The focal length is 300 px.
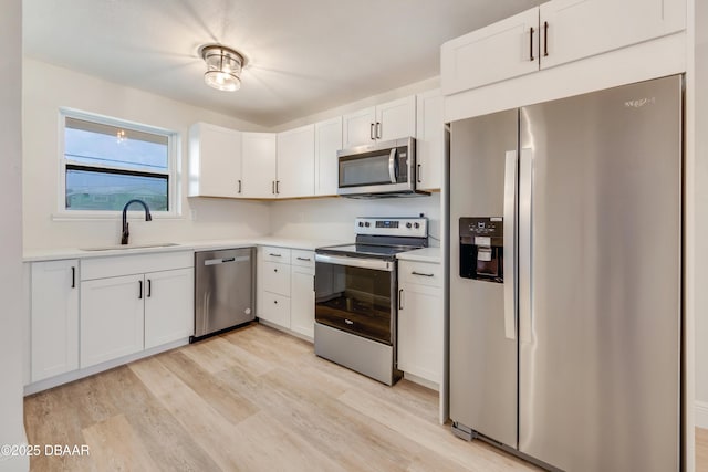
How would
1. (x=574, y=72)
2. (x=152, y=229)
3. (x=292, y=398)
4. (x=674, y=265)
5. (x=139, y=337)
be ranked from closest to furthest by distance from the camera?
(x=674, y=265)
(x=574, y=72)
(x=292, y=398)
(x=139, y=337)
(x=152, y=229)

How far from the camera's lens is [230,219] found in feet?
12.3

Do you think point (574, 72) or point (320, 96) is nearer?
point (574, 72)

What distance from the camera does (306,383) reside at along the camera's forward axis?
7.19ft

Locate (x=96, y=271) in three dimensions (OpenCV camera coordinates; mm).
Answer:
(-1896, 261, 2232)

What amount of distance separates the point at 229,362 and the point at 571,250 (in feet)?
8.16

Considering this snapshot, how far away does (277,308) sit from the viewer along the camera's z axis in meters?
3.09

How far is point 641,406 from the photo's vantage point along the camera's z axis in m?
1.18

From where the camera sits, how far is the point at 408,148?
2.37 m

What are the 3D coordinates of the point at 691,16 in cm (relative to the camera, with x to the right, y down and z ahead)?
(123, -80, 110)

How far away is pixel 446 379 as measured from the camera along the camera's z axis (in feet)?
5.68

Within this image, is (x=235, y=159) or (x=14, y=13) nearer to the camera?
(x=14, y=13)

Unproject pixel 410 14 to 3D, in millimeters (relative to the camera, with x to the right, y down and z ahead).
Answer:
(354, -1374, 1880)

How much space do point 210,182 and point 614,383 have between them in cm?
345

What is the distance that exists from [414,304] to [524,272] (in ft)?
2.82

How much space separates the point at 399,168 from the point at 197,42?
1.72m

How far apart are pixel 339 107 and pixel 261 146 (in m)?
0.99

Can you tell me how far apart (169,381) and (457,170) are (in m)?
2.41

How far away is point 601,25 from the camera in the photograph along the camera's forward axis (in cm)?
126

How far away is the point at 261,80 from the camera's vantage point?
9.04 ft

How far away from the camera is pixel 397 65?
250 cm

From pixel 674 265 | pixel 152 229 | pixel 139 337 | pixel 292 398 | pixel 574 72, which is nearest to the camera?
pixel 674 265

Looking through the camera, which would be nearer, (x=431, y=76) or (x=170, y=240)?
(x=431, y=76)
